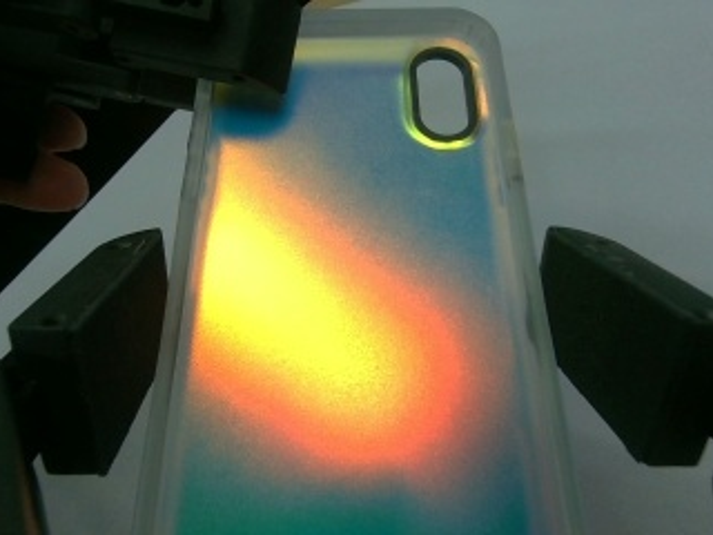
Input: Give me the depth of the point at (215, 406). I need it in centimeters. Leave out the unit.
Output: 7.6
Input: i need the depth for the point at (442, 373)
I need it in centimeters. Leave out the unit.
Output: 8.0
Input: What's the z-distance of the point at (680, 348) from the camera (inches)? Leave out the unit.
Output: 2.8
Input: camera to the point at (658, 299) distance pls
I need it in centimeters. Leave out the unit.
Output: 7.3
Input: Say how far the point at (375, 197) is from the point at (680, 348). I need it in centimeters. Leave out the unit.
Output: 5.3
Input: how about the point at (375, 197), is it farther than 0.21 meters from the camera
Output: no
